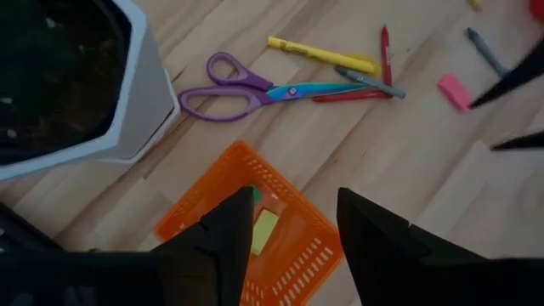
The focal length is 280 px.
Measuring x from the photo's centre, increasing to the right, is the grey pen near (369, 82)'s horizontal error positive or negative?
[1] negative [2] positive
2
If the grey pen near (369, 82) were slid sideways to the nearer side edge of the photo, which edge would it reach, left or right?
[1] left [2] right
2
If the robot shifts sideways to the camera's left, does it go toward or away from the white plant pot near (76, 85)?
[1] away from [2] toward
2
